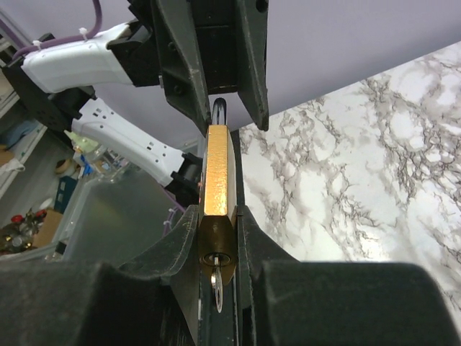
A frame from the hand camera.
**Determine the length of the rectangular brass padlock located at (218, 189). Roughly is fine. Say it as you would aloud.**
fifty-seven millimetres

